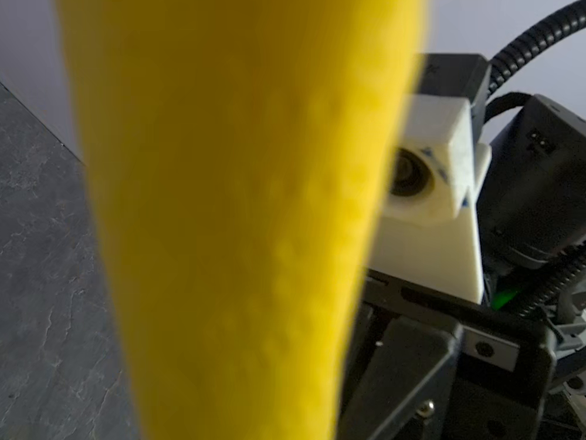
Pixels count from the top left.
Judging by eye, the spot at pixel (14, 336) is 14.6 inches from the camera.
Judging by eye, the spot at pixel (519, 155) is 7.9 inches from the camera.
Judging by eye, the spot at pixel (419, 261) is 6.3 inches from the camera.
Judging by eye, the spot at pixel (78, 338) is 16.8 inches from the camera.
Judging by eye, the spot at pixel (502, 189) is 8.0 inches from the camera.
Judging by eye, the spot at pixel (53, 377) is 15.0 inches from the camera.
The distance from the camera to the spot at pixel (434, 255) is 6.1 inches.
